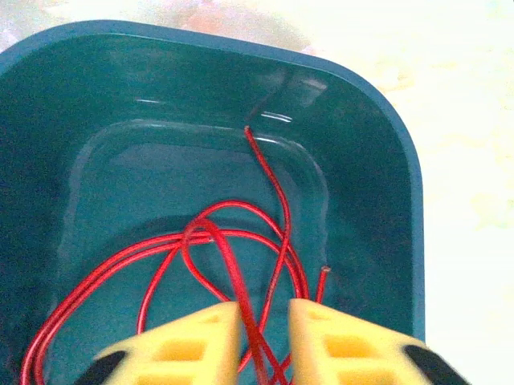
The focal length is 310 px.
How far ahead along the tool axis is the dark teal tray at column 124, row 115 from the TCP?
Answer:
It's 86 mm.
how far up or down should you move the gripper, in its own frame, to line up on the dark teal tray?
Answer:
Around 42 mm up, I think.
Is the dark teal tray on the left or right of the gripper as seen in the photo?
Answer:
Pretty sure it's left.
